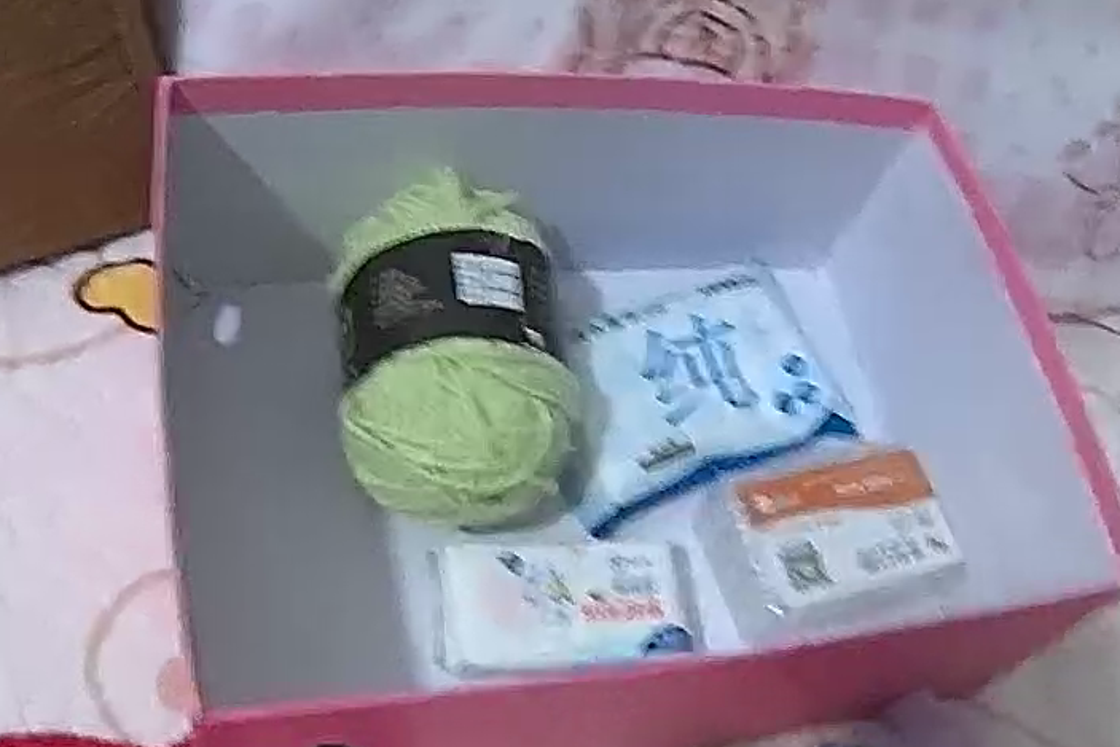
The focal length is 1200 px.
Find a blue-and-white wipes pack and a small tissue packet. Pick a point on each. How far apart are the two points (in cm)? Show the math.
Blue-and-white wipes pack: pixel (709, 395), depth ≈ 43.8 cm
Small tissue packet: pixel (566, 606), depth ≈ 38.5 cm
Difference in the image plane ≈ 8.9 cm
Depth difference = 43.8 - 38.5 = 5.3 cm
Distance = sqrt(difference in the image plane^2 + depth difference^2) = sqrt(8.9^2 + 5.3^2) = 10.4 cm
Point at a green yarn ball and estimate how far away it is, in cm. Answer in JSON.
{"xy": [454, 363], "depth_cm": 35.8}
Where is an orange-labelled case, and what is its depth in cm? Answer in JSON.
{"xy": [845, 542], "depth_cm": 41.0}
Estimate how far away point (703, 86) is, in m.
0.396
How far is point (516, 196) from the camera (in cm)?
40.1
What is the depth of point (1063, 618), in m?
0.359
